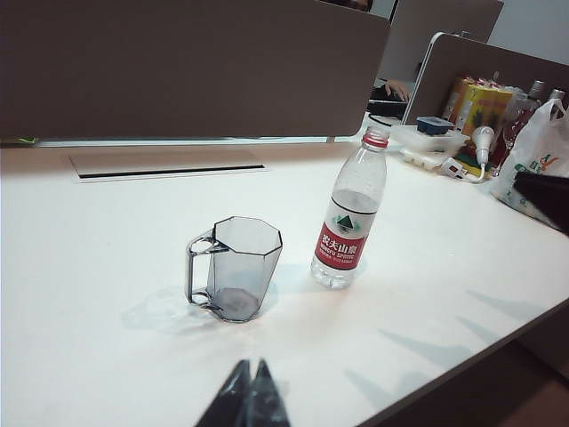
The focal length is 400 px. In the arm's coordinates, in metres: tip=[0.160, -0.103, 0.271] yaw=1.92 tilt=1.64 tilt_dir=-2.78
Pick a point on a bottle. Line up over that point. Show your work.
Bottle: pixel (360, 181)
Where the gripper would land: below the picture
Offset right in the picture: about 0.106 m
Offset up in the picture: about 0.398 m
Picture right, in the arm's axes = (cos(yaw), sin(yaw)) = (cos(1.92), sin(1.92)) = (-0.342, 0.940)
Picture up, in the arm's axes = (-sin(yaw), cos(yaw)) = (-0.940, -0.342)
Move = offset right * picture right + offset up * picture up = 0.106 * (-0.342, 0.940) + 0.398 * (-0.940, -0.342) = (-0.410, -0.036) m
Target = tip + move = (0.160, -0.103) + (-0.410, -0.036) = (-0.250, -0.139) m
Length of the move = sqrt((-0.410)^2 + (-0.036)^2) = 0.412 m
Lined up already (within 0.02 m)? 0.412 >= 0.02, so no
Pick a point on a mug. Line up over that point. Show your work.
Mug: pixel (245, 246)
Where the gripper would land: below the picture
Offset right in the picture: about -0.019 m
Offset up in the picture: about 0.350 m
Picture right, in the arm's axes = (cos(yaw), sin(yaw)) = (cos(1.92), sin(1.92)) = (-0.342, 0.940)
Picture up, in the arm's axes = (-sin(yaw), cos(yaw)) = (-0.940, -0.342)
Move = offset right * picture right + offset up * picture up = -0.019 * (-0.342, 0.940) + 0.350 * (-0.940, -0.342) = (-0.323, -0.138) m
Target = tip + move = (0.160, -0.103) + (-0.323, -0.138) = (-0.163, -0.241) m
Length of the move = sqrt((-0.323)^2 + (-0.138)^2) = 0.351 m
Lined up already (within 0.02 m)? 0.351 >= 0.02, so no
